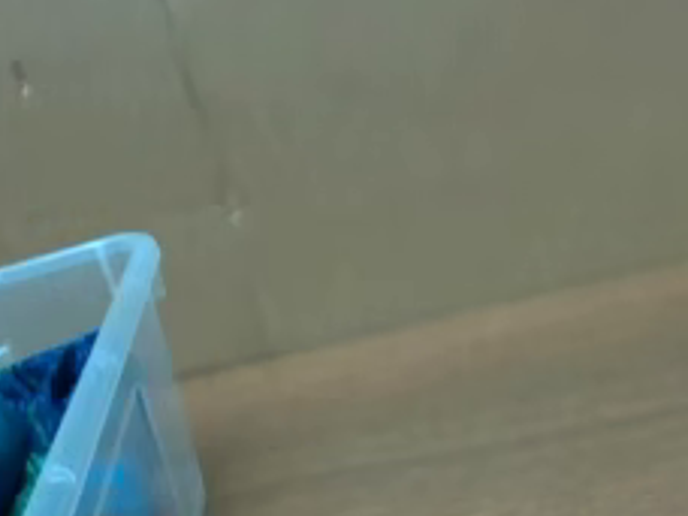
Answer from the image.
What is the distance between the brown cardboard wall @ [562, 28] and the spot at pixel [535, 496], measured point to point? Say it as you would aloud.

Twenty-nine centimetres

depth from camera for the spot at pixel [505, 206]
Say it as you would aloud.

Sixty-two centimetres

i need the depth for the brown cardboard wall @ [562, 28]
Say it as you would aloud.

Fifty-nine centimetres

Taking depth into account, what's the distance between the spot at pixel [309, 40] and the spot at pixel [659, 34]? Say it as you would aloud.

Twenty centimetres

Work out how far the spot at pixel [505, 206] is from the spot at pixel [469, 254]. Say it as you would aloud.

Four centimetres

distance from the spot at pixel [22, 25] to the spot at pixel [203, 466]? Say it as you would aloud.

Twenty-eight centimetres

